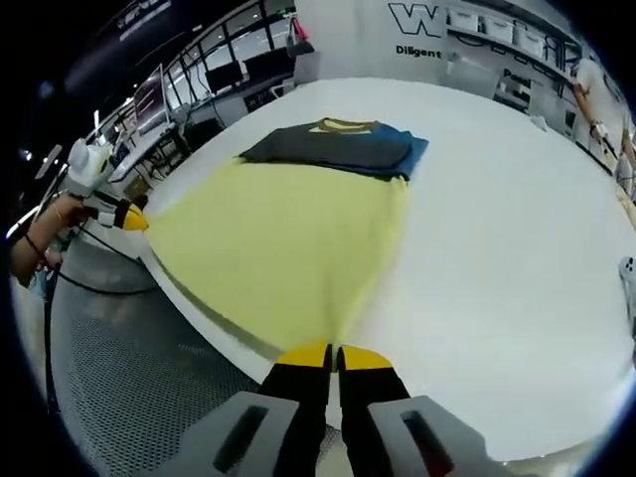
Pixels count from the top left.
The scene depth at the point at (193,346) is 17.9 cm.
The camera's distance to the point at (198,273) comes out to 22.6 cm.
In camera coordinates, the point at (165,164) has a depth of 264.4 cm.
